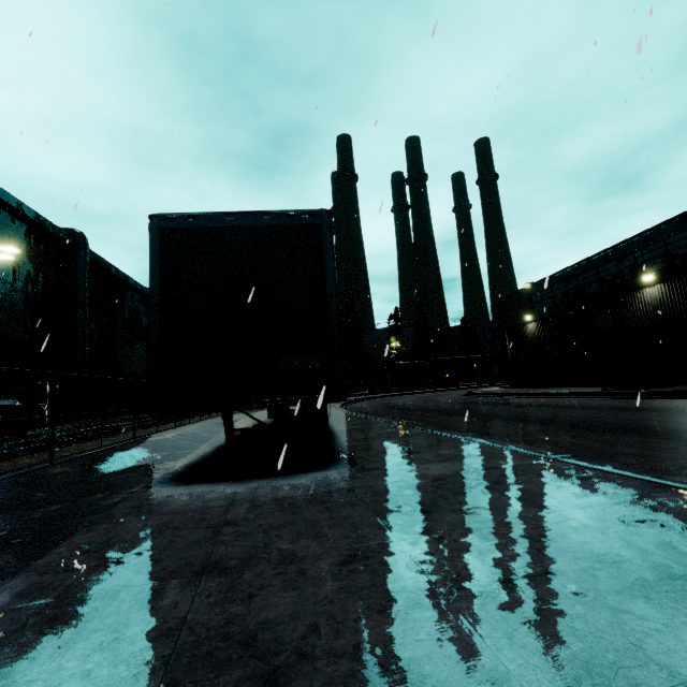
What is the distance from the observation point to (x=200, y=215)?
198 inches

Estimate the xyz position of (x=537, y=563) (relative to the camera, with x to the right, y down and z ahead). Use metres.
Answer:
(1.09, 1.23, 1.92)

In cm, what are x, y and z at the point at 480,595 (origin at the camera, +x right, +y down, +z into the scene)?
(67, 123, 168)

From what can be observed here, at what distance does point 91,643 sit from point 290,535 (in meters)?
1.27

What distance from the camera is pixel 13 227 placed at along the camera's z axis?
24.1 metres

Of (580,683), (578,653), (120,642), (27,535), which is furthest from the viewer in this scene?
(27,535)

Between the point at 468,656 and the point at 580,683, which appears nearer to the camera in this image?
the point at 580,683

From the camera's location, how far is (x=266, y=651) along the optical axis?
56.1 inches

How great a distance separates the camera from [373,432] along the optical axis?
8.20 meters

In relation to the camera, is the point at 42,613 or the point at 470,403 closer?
the point at 42,613

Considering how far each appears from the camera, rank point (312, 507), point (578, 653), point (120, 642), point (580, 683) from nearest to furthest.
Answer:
point (580, 683) < point (578, 653) < point (120, 642) < point (312, 507)

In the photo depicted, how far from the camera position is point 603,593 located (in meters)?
1.62

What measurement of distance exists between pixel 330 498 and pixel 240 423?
12.0m

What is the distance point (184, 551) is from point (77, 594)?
611mm

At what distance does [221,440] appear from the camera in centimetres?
891

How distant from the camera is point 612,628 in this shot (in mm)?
1396

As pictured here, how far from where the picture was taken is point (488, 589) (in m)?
1.72

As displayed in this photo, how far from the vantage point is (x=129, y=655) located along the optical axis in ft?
4.80

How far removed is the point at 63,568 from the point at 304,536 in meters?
1.62

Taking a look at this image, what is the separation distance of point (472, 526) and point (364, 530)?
78cm

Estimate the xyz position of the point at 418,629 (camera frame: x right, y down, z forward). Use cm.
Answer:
(32, 123, 148)

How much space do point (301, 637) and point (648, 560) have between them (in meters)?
1.88
